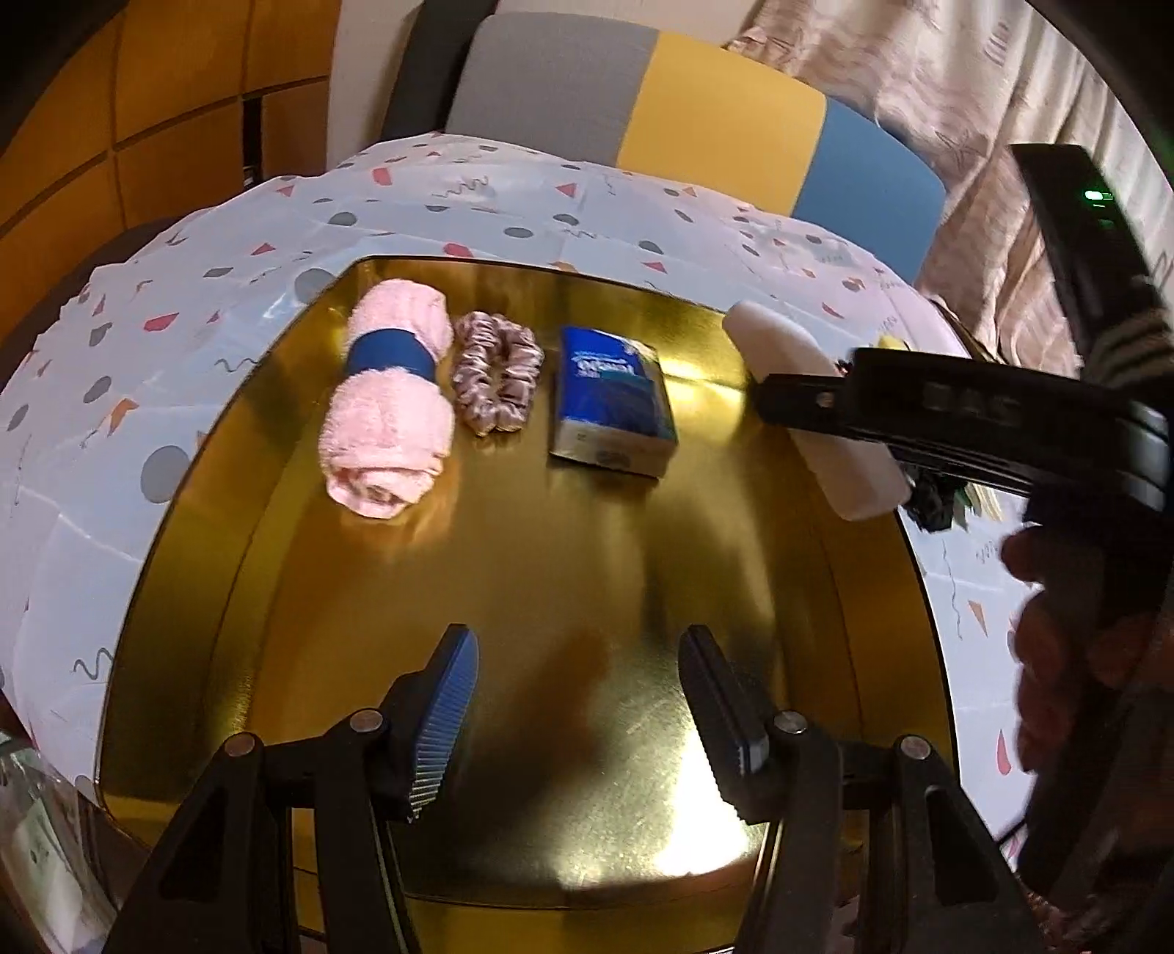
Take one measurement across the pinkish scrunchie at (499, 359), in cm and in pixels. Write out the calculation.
Real size ≈ 3.9 cm
Opposite edges: (453, 372), (538, 377)
Size in the image = √((538 - 453)² + (377 - 372)²) = 85 px
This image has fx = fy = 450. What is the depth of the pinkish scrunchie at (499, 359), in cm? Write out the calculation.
Depth = focal length · real size / size in the image = 450 · 3.9 / 85 = 20.6 cm
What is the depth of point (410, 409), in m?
0.16
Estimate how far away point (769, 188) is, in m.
0.69
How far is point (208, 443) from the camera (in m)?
0.11
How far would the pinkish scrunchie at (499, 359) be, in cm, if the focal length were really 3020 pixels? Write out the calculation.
Depth = focal length · real size / size in the image = 3020 · 3.9 / 85 = 138.6 cm
